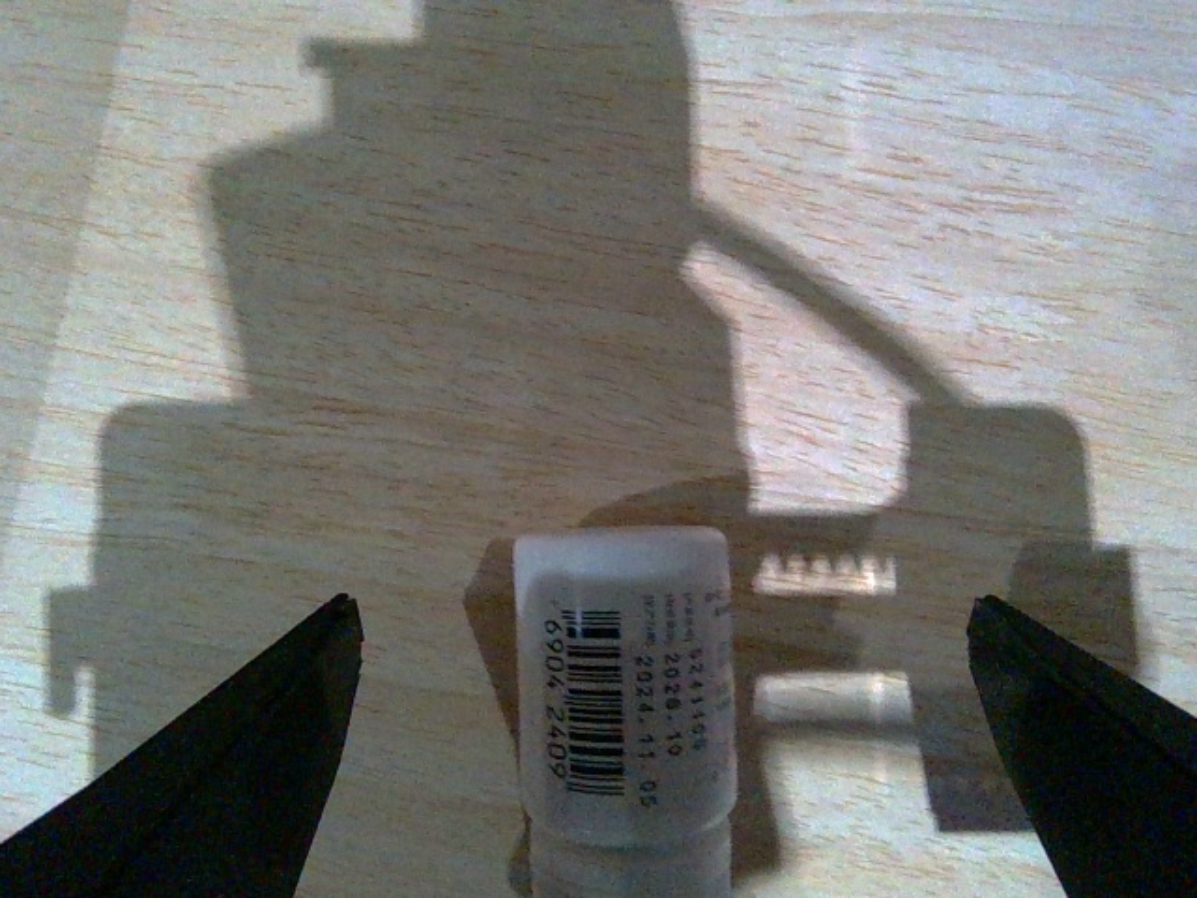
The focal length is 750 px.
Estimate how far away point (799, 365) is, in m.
0.122
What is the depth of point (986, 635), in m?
0.098
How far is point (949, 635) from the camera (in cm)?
11.8
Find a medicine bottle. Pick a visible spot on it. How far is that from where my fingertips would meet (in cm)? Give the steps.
Where the fingertips would meet: at (657, 625), depth ~ 10.0 cm
Medicine bottle: at (621, 702), depth ~ 8.9 cm
Forward = object depth - fingertip depth = 8.9 - 10.0 = -1.1 cm
Right of the fingertips ~ -0.5 cm
Down from the fingertips ~ 0.7 cm
Total distance = sqrt(forward**2 + right**2 + down**2) = sqrt((-1.1)**2 + (-0.5)**2 + 0.7**2) = 1.4 cm
